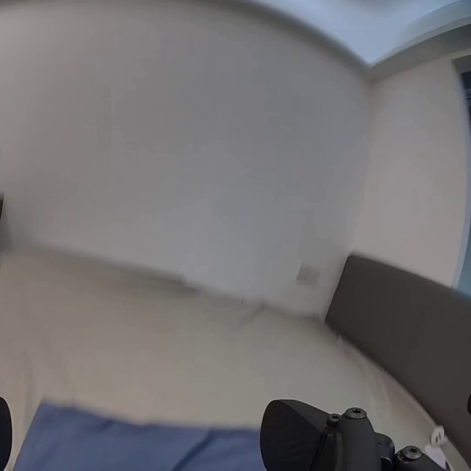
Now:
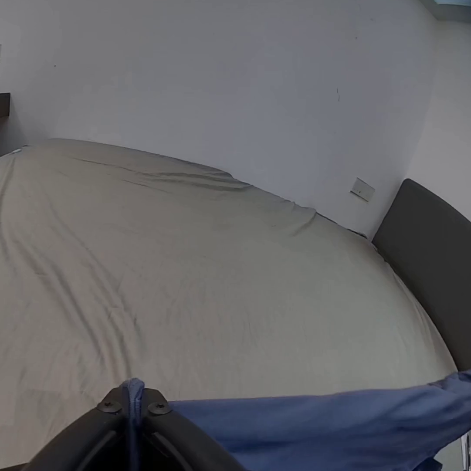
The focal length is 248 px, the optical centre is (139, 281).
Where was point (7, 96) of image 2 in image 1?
[0, 201]
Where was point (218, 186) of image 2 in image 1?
[170, 290]
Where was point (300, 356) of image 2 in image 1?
[214, 419]
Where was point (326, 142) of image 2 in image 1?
[270, 239]
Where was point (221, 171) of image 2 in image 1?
[176, 276]
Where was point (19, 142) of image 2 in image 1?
[7, 244]
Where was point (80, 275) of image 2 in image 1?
[42, 356]
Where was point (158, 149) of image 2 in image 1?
[123, 259]
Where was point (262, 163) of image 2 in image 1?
[213, 266]
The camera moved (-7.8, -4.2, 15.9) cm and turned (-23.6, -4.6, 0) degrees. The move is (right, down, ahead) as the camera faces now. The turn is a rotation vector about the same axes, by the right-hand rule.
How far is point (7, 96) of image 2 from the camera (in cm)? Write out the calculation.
Match in image 1: (0, 201)
Lens distortion: too large to triangulate
Depth by eye ≈ 94.7 cm
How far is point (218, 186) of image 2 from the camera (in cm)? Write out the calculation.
Match in image 1: (170, 290)
Lens distortion: too large to triangulate
Depth by eye ≈ 91.4 cm
